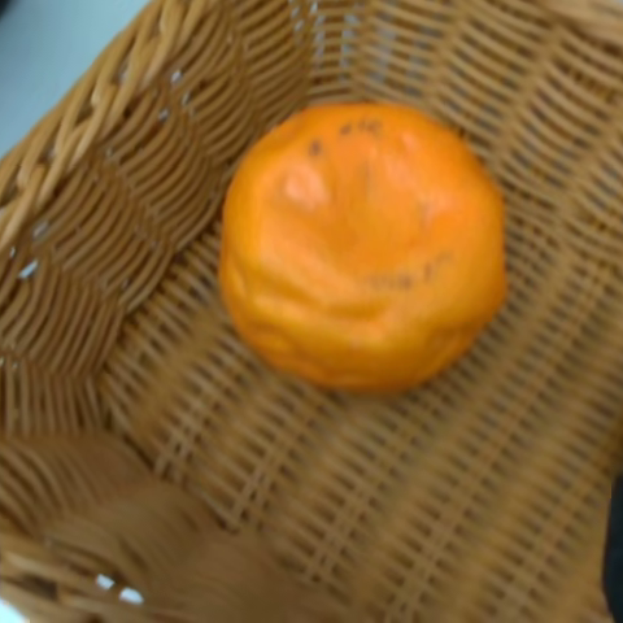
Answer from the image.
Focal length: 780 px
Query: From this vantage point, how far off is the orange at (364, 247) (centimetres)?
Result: 16.9 centimetres
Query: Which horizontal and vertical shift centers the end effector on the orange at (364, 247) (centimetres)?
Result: 1.4 centimetres to the right and 2.3 centimetres up
